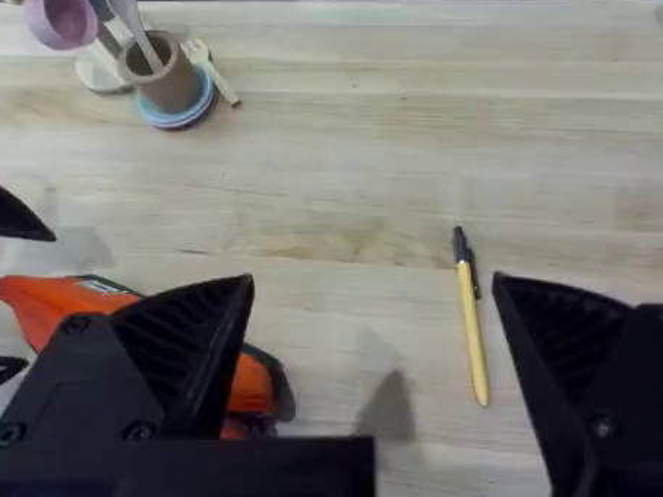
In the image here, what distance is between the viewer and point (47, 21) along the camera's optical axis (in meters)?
0.489

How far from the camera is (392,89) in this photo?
52.7cm

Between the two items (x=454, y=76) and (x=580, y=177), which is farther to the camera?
(x=454, y=76)

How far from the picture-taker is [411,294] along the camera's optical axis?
17.24 inches

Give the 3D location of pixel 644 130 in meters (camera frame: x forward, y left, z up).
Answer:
(0.460, -0.280, 0.106)

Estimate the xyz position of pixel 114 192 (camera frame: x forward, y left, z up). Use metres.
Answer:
(0.536, 0.210, 0.055)

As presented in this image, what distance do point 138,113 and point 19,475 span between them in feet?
1.716

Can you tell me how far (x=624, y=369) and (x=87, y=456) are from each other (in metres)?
0.115

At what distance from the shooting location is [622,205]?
436 mm

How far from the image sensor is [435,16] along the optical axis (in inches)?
21.94

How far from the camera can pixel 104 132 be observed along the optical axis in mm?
570

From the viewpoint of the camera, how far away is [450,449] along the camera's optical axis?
15.16 inches

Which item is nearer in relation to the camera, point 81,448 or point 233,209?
point 81,448

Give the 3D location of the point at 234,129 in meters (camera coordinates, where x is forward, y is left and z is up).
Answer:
(0.542, 0.096, 0.120)

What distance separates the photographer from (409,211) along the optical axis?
0.469 meters

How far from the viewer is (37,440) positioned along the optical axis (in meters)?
0.112

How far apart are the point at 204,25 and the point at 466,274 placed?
41.5 centimetres

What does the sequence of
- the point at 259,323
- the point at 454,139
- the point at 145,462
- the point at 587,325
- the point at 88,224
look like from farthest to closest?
the point at 88,224 > the point at 454,139 > the point at 259,323 > the point at 587,325 > the point at 145,462

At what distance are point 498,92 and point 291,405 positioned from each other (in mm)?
343

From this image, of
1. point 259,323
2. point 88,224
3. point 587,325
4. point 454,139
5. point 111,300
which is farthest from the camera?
point 88,224

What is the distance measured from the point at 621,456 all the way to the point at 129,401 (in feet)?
0.332

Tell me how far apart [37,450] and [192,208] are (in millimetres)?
415

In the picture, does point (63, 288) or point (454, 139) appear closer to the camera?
point (63, 288)
